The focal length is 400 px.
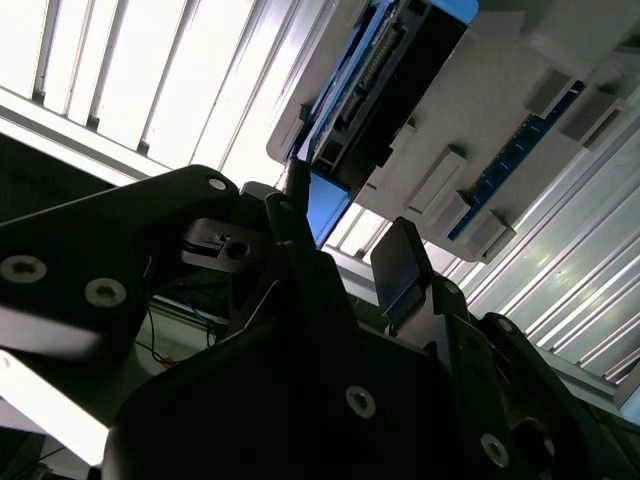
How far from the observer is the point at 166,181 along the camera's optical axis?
0.325 ft

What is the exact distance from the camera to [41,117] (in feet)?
0.965

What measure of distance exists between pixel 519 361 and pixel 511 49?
0.233m

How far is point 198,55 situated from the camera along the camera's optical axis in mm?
272

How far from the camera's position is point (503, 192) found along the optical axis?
1.021 ft

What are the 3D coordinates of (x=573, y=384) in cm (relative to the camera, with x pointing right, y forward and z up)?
(28.1, 43.2, -16.2)

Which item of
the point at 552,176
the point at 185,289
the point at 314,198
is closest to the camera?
the point at 314,198

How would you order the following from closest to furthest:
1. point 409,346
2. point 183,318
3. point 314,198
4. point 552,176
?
point 409,346
point 314,198
point 552,176
point 183,318

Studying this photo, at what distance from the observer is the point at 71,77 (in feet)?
0.920

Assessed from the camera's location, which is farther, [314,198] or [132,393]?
[314,198]

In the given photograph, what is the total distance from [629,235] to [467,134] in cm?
18.4

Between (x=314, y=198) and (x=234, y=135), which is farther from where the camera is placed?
(x=234, y=135)

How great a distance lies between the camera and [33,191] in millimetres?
1230

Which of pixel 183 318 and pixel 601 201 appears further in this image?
pixel 183 318

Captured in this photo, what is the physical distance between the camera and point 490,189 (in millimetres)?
288

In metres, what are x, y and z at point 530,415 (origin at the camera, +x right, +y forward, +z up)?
(0.053, 0.098, -0.045)

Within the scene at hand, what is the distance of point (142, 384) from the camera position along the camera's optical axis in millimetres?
63

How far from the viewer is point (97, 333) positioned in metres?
0.061

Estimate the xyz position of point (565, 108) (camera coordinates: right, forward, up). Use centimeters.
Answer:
(16.0, 25.4, 8.4)

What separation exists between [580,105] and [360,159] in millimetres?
222

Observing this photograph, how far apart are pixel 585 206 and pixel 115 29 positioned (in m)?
0.381

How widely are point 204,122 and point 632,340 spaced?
1.521ft

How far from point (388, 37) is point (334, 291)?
0.300 feet
